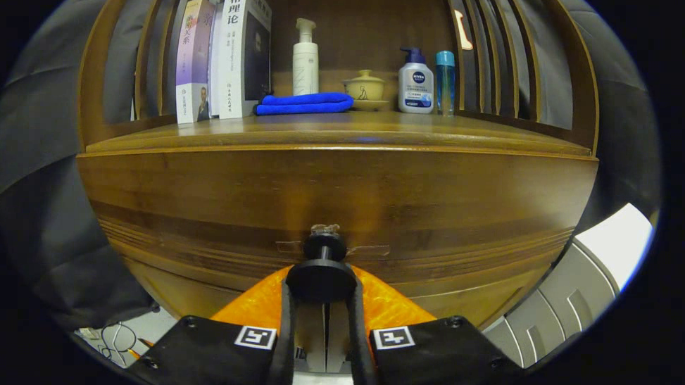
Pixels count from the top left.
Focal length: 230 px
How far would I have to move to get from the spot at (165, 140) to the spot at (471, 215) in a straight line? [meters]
0.216 m
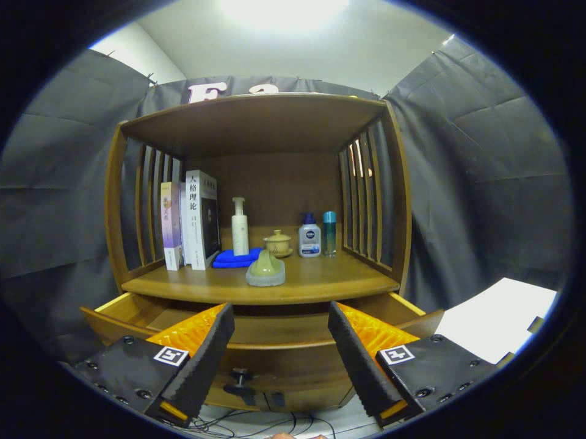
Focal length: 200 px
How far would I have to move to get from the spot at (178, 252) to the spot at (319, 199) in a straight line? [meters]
0.451 m
